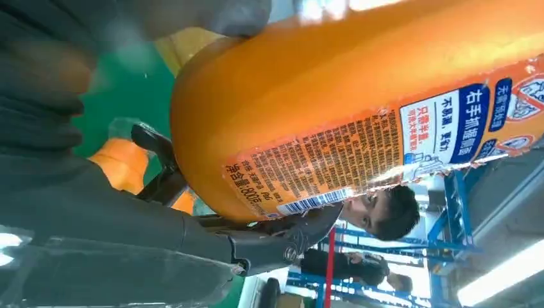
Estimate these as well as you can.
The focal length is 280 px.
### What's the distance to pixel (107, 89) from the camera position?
30.3cm

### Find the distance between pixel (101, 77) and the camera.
29.4cm

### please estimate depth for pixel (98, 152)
27.8cm

